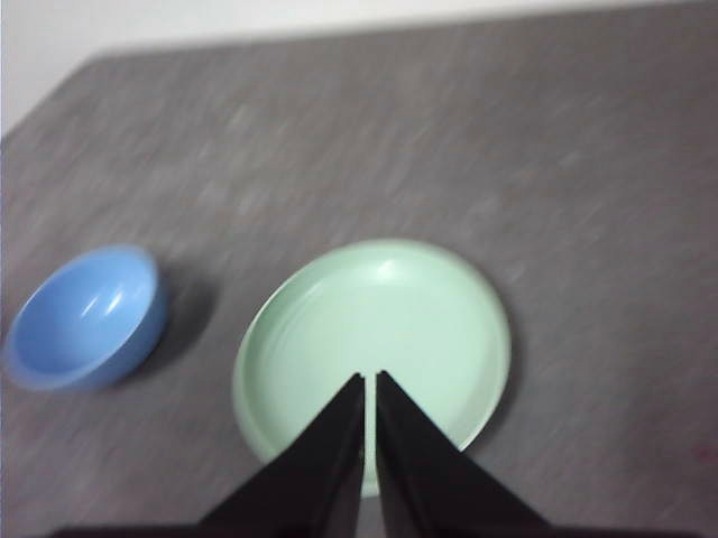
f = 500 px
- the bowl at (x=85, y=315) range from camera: 18.7 in
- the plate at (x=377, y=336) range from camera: 15.7 in
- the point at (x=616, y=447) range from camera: 12.1 in
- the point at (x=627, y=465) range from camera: 11.8 in
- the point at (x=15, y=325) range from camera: 16.8 in
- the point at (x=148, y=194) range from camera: 23.5 in
